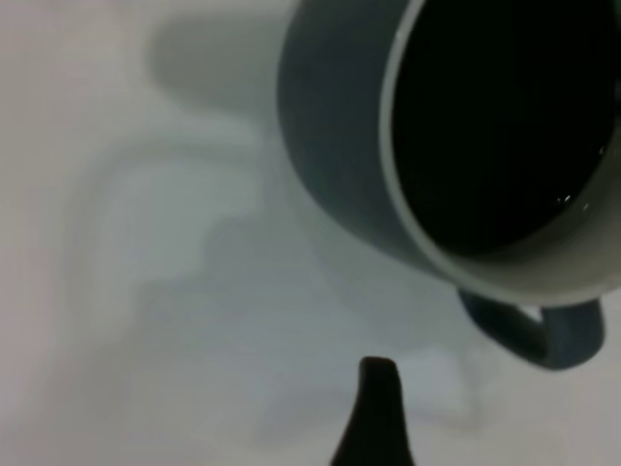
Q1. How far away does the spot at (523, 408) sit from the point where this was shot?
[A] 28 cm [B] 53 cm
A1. [A] 28 cm

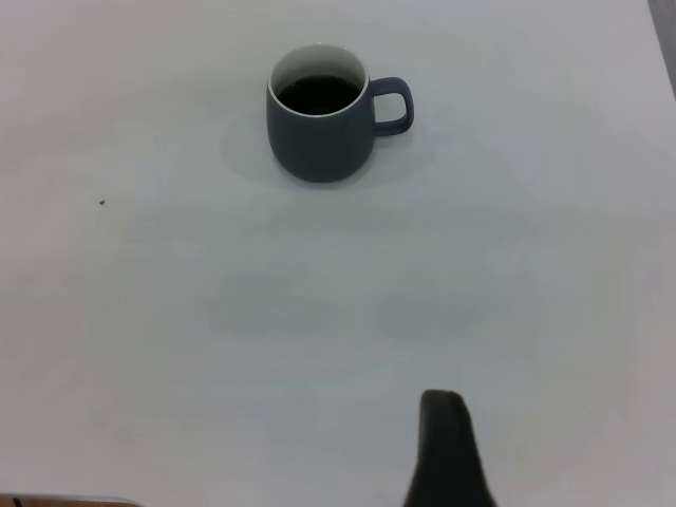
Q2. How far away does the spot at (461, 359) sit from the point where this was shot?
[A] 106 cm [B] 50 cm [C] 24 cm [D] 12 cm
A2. [B] 50 cm

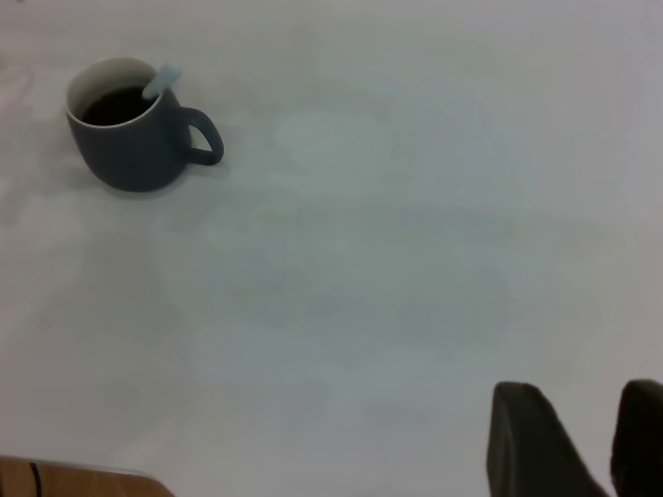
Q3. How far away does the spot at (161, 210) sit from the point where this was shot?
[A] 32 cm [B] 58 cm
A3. [B] 58 cm

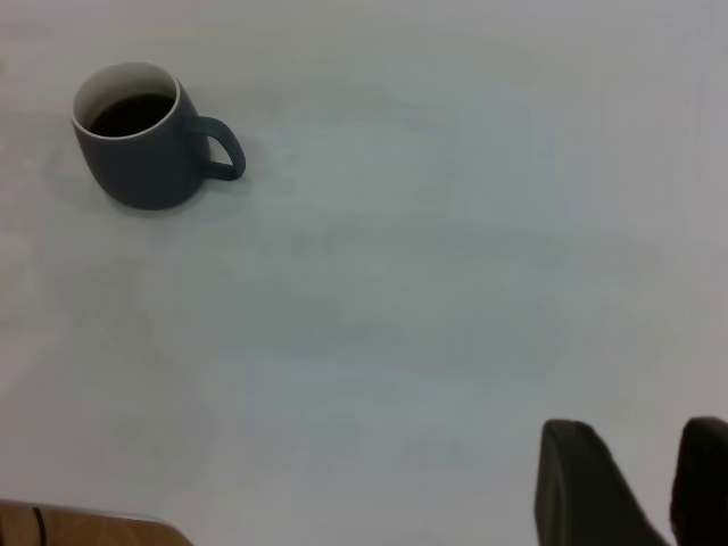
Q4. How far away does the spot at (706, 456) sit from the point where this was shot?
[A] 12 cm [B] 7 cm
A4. [A] 12 cm

